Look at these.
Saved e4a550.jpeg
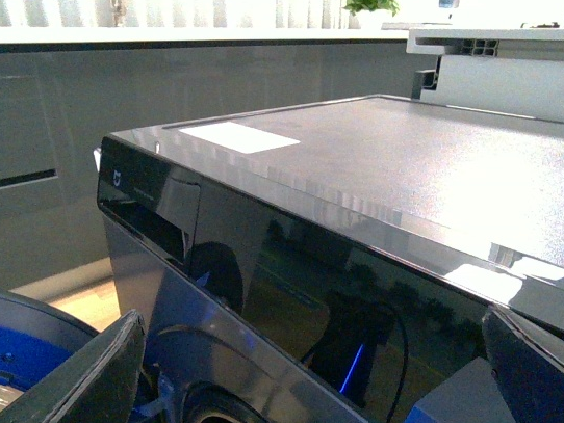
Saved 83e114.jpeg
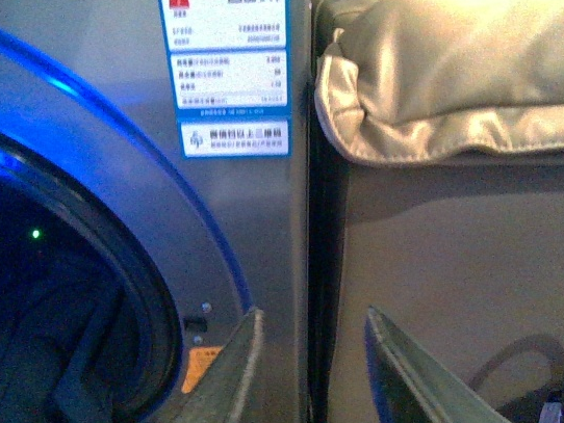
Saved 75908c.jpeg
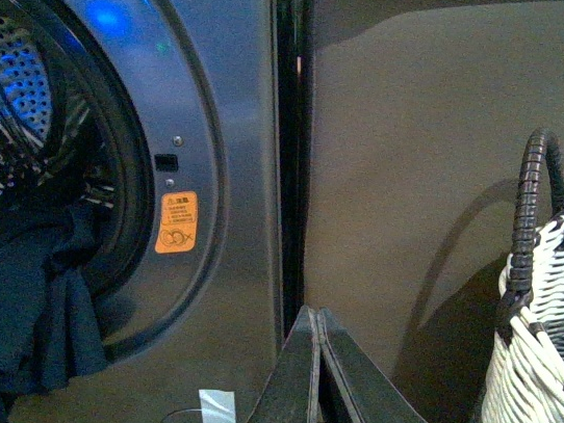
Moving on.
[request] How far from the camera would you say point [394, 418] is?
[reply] Approx. 6.4 cm
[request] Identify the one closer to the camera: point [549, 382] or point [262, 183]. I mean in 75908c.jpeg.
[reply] Point [549, 382]
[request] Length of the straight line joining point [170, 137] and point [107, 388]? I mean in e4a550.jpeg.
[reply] Approx. 37.8 cm
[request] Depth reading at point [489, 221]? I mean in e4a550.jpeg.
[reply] Approx. 25.0 cm
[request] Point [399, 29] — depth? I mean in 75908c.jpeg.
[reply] Approx. 29.8 cm
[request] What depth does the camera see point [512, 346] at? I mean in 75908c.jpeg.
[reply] Approx. 23.6 cm
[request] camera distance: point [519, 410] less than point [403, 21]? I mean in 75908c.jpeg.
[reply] Yes
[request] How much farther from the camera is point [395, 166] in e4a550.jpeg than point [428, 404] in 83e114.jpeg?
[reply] 28.7 cm
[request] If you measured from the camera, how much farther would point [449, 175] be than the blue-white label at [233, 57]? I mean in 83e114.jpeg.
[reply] Approx. 5.7 cm
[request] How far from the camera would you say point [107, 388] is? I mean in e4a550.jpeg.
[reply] Approx. 8.0 cm
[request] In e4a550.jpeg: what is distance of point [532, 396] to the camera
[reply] Approx. 8.4 cm
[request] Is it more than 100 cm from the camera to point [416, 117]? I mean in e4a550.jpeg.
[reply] No
